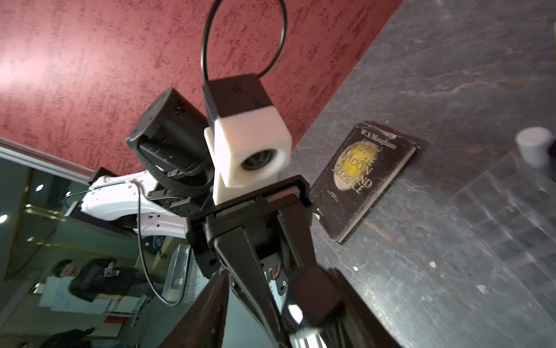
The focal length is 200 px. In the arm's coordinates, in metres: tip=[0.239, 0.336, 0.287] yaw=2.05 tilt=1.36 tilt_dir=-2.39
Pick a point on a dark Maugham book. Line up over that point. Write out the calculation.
Dark Maugham book: pixel (373, 154)
Spot straight below the gripper: (464, 335)
Error right in the picture ≈ 0.004 m
Error up in the picture ≈ 0.258 m
Picture right, in the arm's axes = (cos(yaw), sin(yaw)) = (cos(2.05), sin(2.05)) = (-0.461, 0.887)
Picture up, in the arm's axes = (-sin(yaw), cos(yaw)) = (-0.887, -0.461)
Move = error right · picture right + error up · picture up = 0.004 · (-0.461, 0.887) + 0.258 · (-0.887, -0.461) = (-0.231, -0.115) m
New position = tip + move = (0.239, 0.336) + (-0.231, -0.115) = (0.008, 0.221) m
Distance to move = √((-0.231)² + (-0.115)²) = 0.258 m
Already lined up (within 0.02 m)? 0.258 ≥ 0.02, so no
